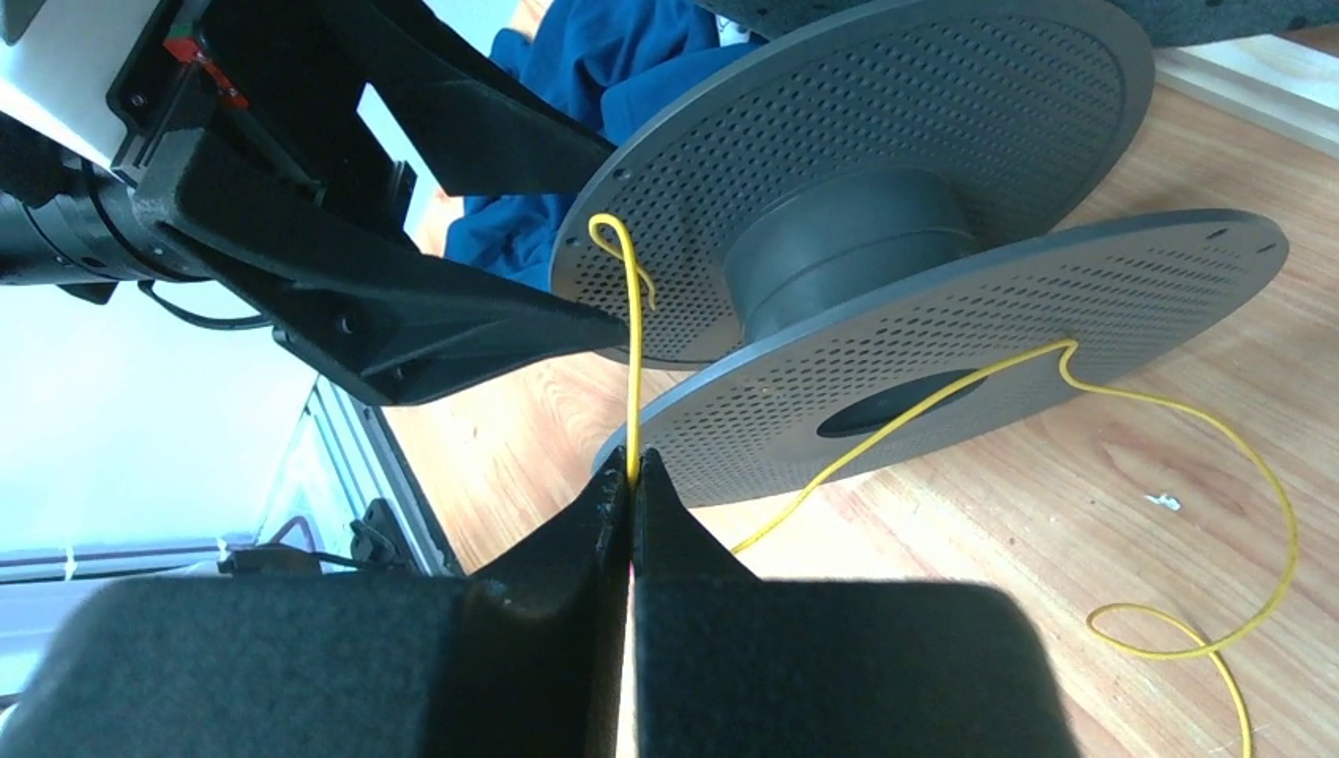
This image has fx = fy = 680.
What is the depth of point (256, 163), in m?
0.17
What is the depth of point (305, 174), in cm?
18.4
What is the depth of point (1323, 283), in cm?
22.6
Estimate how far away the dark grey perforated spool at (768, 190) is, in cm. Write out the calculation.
Real size ≈ 16.9 cm
Opposite edges: (554, 274), (1147, 42)
Apparent size = sqrt((1147 - 554)^2 + (274 - 42)^2) = 637 px
Depth = focal length * real size / apparent size = 680 * 16.9 / 637 = 18.0 cm
